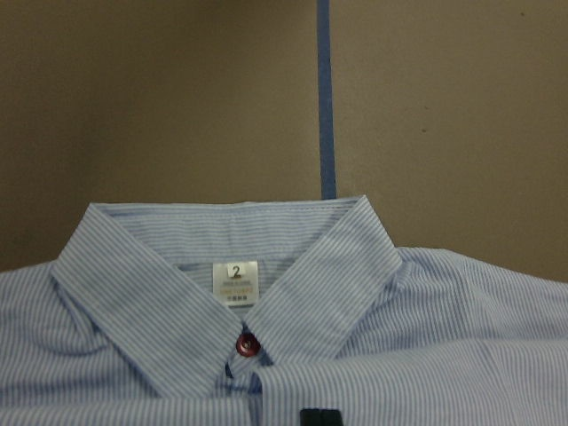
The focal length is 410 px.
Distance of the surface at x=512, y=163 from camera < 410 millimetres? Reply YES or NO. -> YES.
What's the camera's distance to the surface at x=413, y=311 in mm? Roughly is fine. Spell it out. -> Two hundred forty-two millimetres.
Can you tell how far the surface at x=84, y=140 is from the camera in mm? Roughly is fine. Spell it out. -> Two hundred forty-nine millimetres.
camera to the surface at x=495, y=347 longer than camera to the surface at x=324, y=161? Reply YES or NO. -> NO.
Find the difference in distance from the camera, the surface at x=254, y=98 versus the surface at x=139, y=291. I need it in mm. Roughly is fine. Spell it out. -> Sixty-four millimetres.
